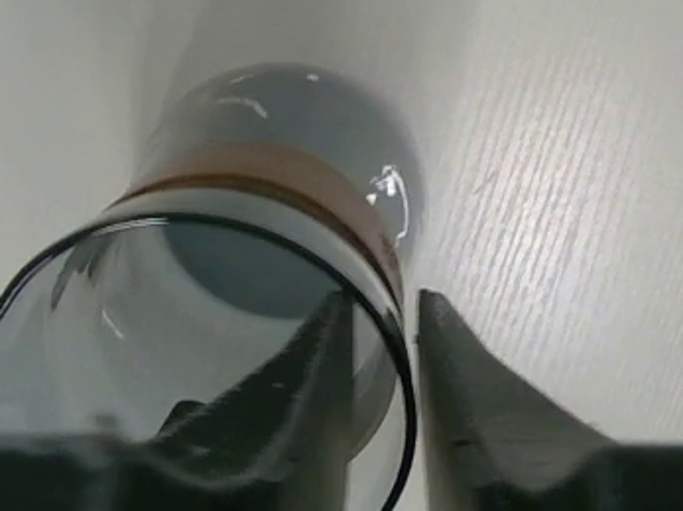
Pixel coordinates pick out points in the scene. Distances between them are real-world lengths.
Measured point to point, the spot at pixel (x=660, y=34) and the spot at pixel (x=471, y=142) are 65 mm apart.
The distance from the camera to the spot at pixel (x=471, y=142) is 237 mm.
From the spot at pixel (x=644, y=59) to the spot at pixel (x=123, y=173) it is 165 mm.
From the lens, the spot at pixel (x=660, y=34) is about 222 mm away.
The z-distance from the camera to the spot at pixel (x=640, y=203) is 240 mm.
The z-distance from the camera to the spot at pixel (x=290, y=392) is 95 mm.
